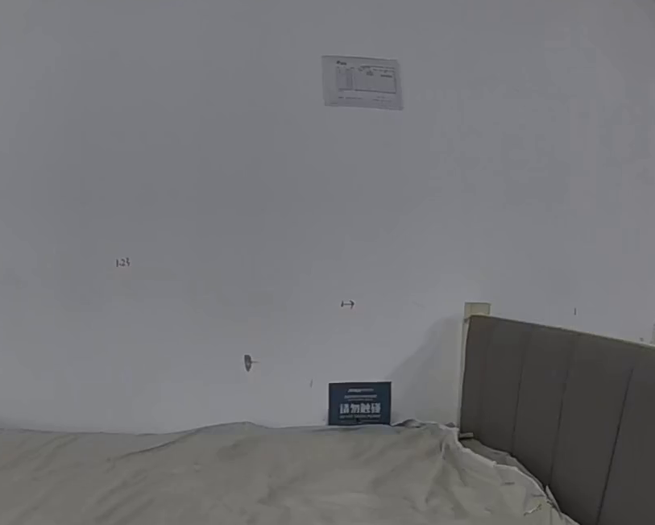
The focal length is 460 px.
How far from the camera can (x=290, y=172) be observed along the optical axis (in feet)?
4.078

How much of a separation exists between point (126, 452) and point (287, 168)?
0.835 meters

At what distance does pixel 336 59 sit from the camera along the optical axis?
1.279 m

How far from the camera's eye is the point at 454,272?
1.288 m

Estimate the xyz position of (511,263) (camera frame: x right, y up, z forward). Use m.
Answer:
(0.543, 0.019, 1.314)

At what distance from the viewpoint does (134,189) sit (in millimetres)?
1184

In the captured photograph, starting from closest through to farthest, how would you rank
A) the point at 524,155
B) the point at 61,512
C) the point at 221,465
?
the point at 61,512, the point at 221,465, the point at 524,155

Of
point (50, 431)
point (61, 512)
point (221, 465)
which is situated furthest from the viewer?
point (50, 431)

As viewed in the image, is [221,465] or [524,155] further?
[524,155]

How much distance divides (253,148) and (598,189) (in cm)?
109.0

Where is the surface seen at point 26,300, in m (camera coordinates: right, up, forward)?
(-0.852, -0.066, 1.119)

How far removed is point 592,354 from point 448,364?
0.646 metres

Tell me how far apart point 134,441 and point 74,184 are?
735 millimetres

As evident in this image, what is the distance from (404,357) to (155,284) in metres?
0.709

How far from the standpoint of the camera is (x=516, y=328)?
0.917 m

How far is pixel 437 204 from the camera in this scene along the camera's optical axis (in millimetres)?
1293

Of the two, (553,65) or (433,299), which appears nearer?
(433,299)

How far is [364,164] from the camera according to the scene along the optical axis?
1271 mm

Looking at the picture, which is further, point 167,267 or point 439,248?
point 439,248

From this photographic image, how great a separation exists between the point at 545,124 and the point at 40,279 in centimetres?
158.0

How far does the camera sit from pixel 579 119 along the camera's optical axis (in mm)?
1378

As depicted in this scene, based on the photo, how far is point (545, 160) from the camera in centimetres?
135.1

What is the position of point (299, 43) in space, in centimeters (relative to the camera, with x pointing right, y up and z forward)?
(-6.2, 64.2, 126.7)
